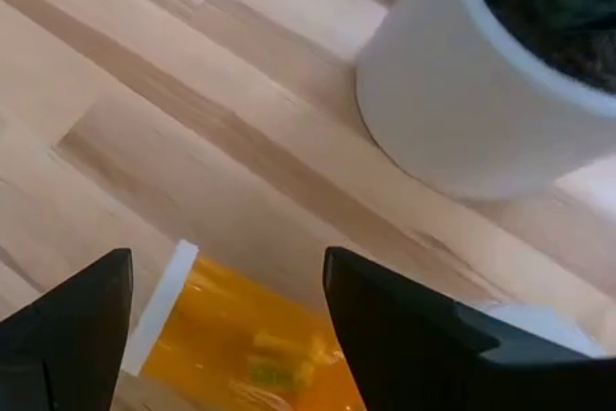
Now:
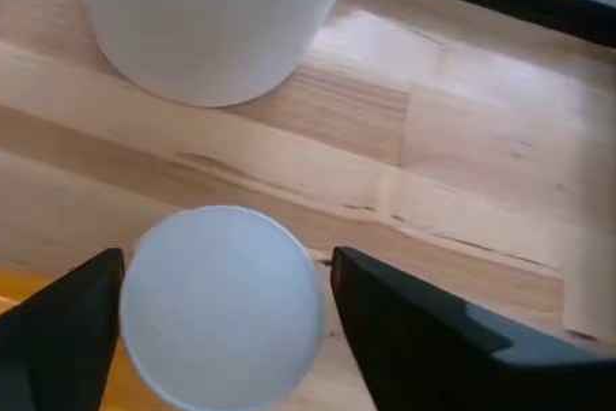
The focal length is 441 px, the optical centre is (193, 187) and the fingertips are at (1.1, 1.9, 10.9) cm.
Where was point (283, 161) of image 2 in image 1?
[507, 266]
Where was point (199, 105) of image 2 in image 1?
[441, 191]
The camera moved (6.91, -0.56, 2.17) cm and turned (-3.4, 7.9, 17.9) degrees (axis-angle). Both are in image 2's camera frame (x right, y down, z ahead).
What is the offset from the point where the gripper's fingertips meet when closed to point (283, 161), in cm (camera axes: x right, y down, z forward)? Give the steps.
Match in image 1: (507, 266)
Lens distortion: small
Corrected for the turn = (507, 266) rotated by (3.4, -7.9, -17.9) degrees = (427, 152)
Parallax in x = 427 - 283 = 144 px
Pixels from centre = 427 - 193 = 234 px
Depth = (focal length * move right - pixels from centre * move ahead) / parallax = (441 * 6.91 - 234 * 2.17) / 144 = (3047.31 - 507.78) / 144 = 2539.53 / 144 = 17.6 cm
Right of the camera = (x - centre x) * depth / focal length = (283 - 193) * 17.6 / 441 = 3.6 cm
Down from the camera = (y - centre y) * depth / focal length = (161 - 187) * 17.6 / 441 = -1.0 cm
Offset = (right, down, depth) - fingertips = (3.6, -1.0, 17.6) - (1.1, 1.9, 10.9) = (2.5, -2.9, 6.7) cm
Would the fingertips close on that exact spot? no
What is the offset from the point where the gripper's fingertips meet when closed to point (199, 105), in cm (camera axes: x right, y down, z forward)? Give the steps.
Match in image 1: (441, 191)
Lens distortion: small
Corrected for the turn = (441, 191) rotated by (3.4, -7.9, -17.9) degrees = (354, 103)
Parallax in x = 354 - 199 = 155 px
Pixels from centre = 354 - 193 = 161 px
Depth = (focal length * move right - pixels from centre * move ahead) / parallax = (441 * 6.91 - 161 * 2.17) / 155 = (3047.31 - 349.37) / 155 = 2697.94 / 155 = 17.4 cm
Right of the camera = (x - centre x) * depth / focal length = (199 - 193) * 17.4 / 441 = 0.2 cm
Down from the camera = (y - centre y) * depth / focal length = (105 - 187) * 17.4 / 441 = -3.2 cm
Offset = (right, down, depth) - fingertips = (0.2, -3.2, 17.4) - (1.1, 1.9, 10.9) = (-0.9, -5.1, 6.5) cm
Would the fingertips close on that exact spot? no
